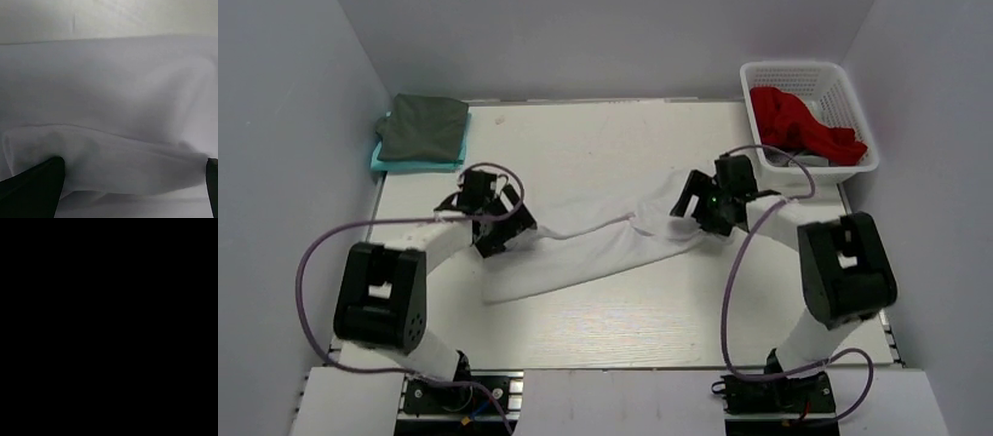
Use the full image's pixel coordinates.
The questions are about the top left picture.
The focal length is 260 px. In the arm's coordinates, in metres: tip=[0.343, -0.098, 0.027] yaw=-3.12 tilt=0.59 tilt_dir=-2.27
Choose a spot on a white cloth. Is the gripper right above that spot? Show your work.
White cloth: pixel (134, 152)
Spot straight below the gripper: (126, 154)
Gap right in the image: about 0.006 m
Gap up in the image: about 0.000 m
Image right, in the arm's axes = (cos(yaw), sin(yaw)) = (cos(-3.12), sin(-3.12)) = (-1.000, -0.022)
Image up, in the arm's axes = (-sin(yaw), cos(yaw)) = (0.022, -1.000)
Move = gap right * image right + gap up * image up = 0.006 * (-1.000, -0.022) + 0.000 * (0.022, -1.000) = (-0.006, 0.000) m
Goal = tip + move = (0.343, -0.098) + (-0.006, 0.000) = (0.337, -0.098) m
Length of the move = sqrt((-0.006)^2 + 0.000^2) = 0.006 m
Lined up (within 0.02 m)? 0.006 < 0.02, so yes
